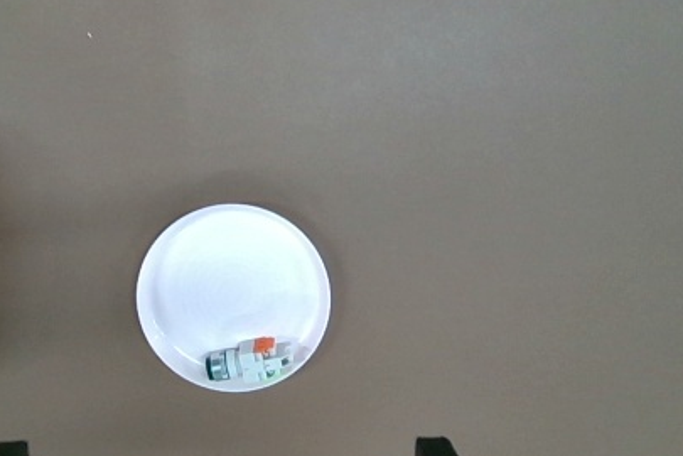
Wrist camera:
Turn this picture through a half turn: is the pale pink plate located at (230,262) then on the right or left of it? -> right
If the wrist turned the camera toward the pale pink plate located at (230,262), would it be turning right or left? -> left
